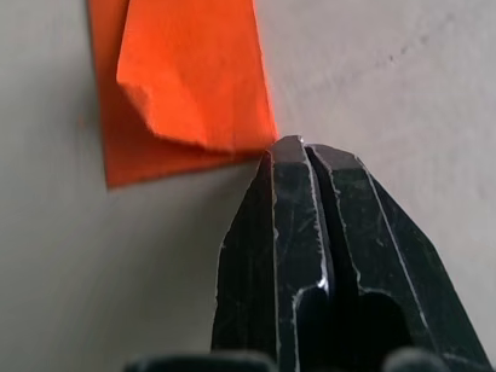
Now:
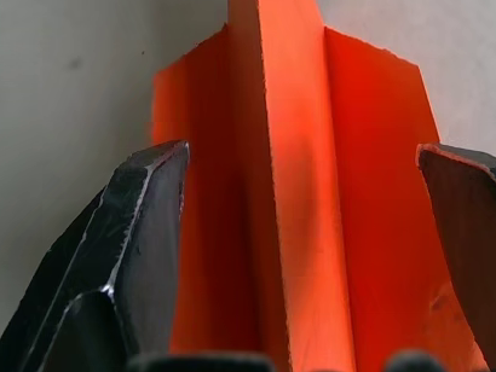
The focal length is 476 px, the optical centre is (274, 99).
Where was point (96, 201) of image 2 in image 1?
on the gripper
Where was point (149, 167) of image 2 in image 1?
on the gripper
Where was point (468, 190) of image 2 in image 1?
on the gripper
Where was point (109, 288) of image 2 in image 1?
on the gripper
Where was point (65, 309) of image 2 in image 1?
on the gripper
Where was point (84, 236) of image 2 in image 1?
on the gripper
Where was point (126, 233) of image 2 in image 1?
on the gripper
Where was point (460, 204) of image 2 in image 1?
on the gripper
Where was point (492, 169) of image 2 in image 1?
on the gripper
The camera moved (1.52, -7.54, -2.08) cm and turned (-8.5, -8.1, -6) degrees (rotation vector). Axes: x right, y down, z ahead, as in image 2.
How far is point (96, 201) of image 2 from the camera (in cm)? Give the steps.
In image 1: it moves with the camera, so can't triangulate
Estimated depth ≈ 7.2 cm
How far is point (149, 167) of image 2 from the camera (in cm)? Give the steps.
In image 1: it moves with the camera, so can't triangulate
Estimated depth ≈ 8.0 cm
